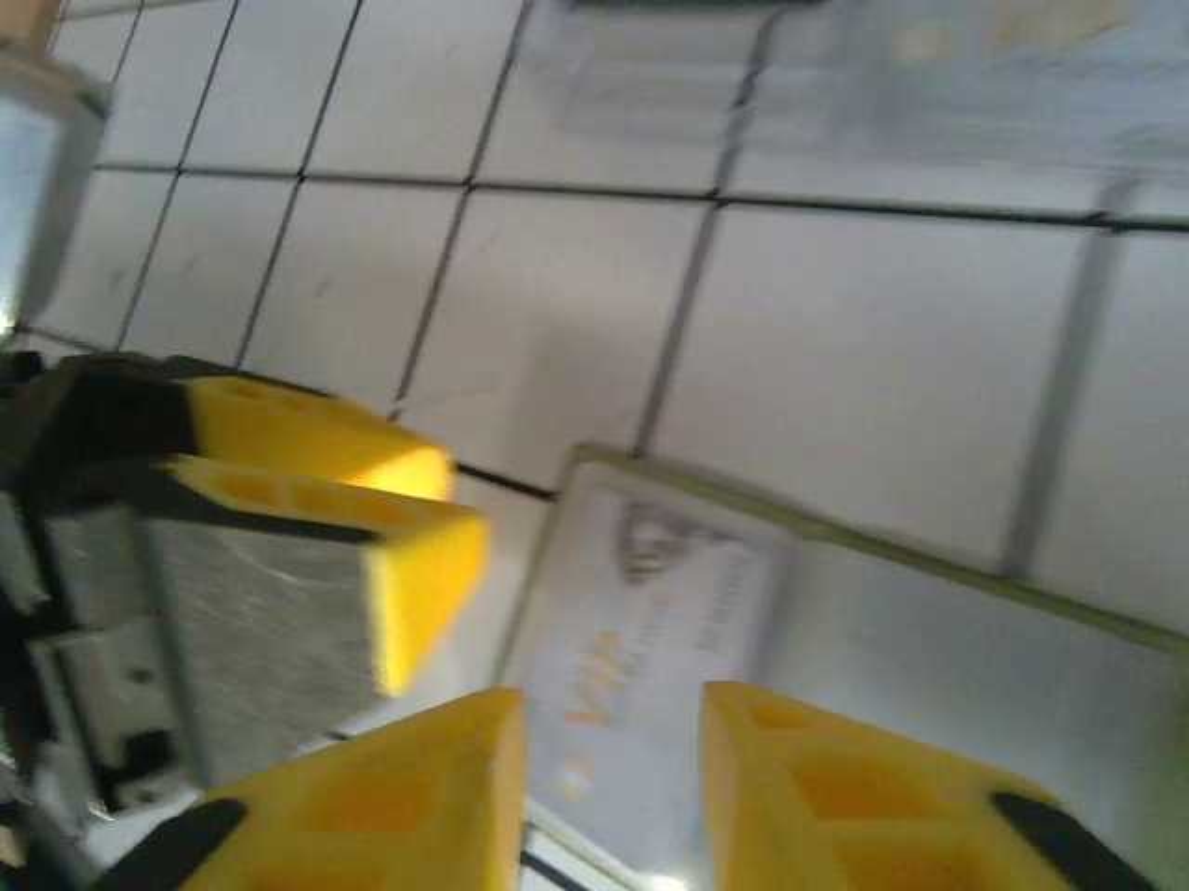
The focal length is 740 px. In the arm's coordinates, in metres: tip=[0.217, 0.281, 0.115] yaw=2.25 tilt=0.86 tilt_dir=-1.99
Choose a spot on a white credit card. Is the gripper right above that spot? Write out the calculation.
White credit card: pixel (654, 593)
Spot straight below the gripper: (799, 691)
Offset right in the picture ≈ -0.035 m
Offset up in the picture ≈ 0.026 m
Picture right, in the arm's axes = (cos(yaw), sin(yaw)) = (cos(2.25), sin(2.25)) = (-0.628, 0.778)
Picture up, in the arm's axes = (-sin(yaw), cos(yaw)) = (-0.778, -0.628)
Move = offset right * picture right + offset up * picture up = -0.035 * (-0.628, 0.778) + 0.026 * (-0.778, -0.628) = (0.002, -0.044) m
Goal = tip + move = (0.217, 0.281) + (0.002, -0.044) = (0.219, 0.237) m
Distance to move = sqrt(0.002^2 + (-0.044)^2) = 0.044 m
Lined up (within 0.02 m)? 0.044 >= 0.02, so no
